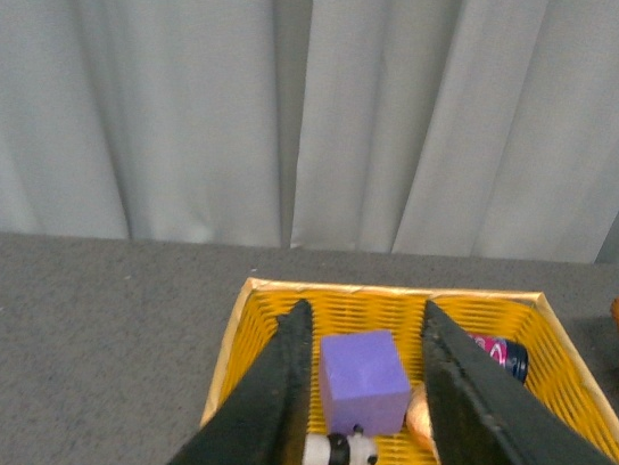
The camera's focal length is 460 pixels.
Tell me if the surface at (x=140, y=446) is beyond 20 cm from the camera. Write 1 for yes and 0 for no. 1
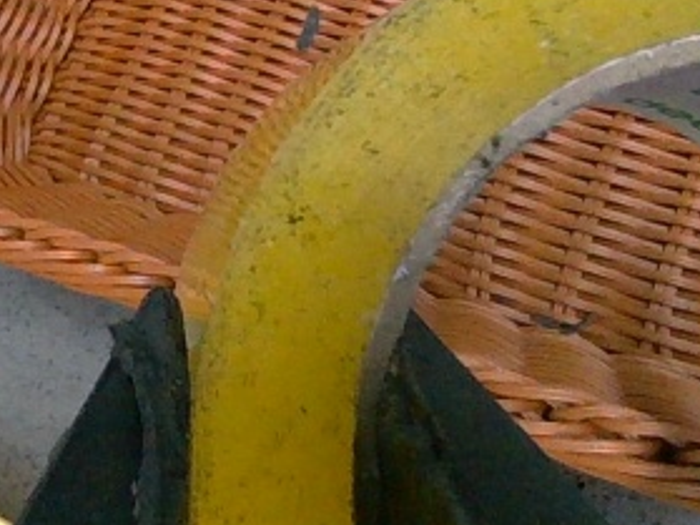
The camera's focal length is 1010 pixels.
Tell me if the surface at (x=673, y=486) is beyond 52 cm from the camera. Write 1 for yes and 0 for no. 0
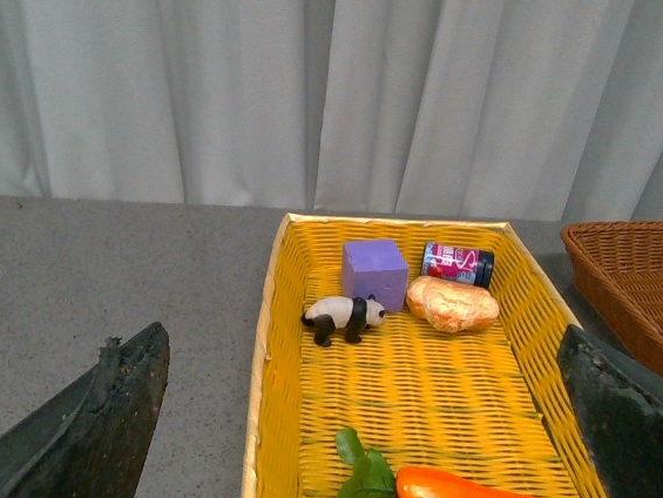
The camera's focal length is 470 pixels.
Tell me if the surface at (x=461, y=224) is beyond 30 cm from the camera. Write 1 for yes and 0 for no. 1
